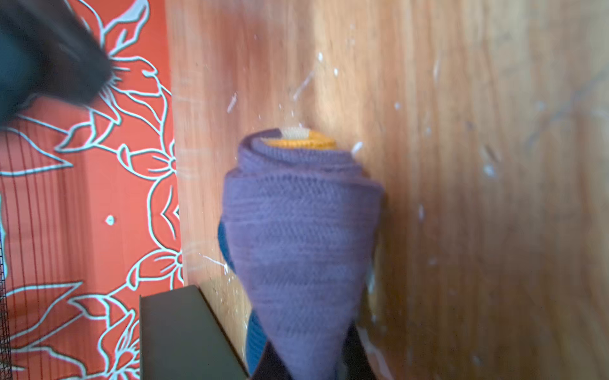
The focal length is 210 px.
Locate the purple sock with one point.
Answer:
[303,231]

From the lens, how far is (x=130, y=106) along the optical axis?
508 millimetres

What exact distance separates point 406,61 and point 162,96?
641 mm

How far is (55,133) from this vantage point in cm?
44.3

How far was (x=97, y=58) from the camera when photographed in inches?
2.47

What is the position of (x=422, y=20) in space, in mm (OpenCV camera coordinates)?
(38, -51, 67)

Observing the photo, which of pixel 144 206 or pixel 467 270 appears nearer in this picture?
pixel 467 270

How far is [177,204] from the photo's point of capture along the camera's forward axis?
0.572m

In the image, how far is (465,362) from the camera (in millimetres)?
66

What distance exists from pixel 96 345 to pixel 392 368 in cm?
68.5

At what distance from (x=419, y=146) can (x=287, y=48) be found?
100 mm

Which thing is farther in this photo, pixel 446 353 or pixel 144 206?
pixel 144 206

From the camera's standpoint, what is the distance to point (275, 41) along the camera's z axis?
0.452 ft

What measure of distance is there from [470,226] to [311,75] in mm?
95

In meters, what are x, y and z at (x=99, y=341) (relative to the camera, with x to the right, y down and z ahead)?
(-0.451, 0.313, 0.495)

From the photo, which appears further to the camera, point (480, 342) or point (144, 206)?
point (144, 206)

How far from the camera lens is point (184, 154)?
441 millimetres

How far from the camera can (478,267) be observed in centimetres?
6.1
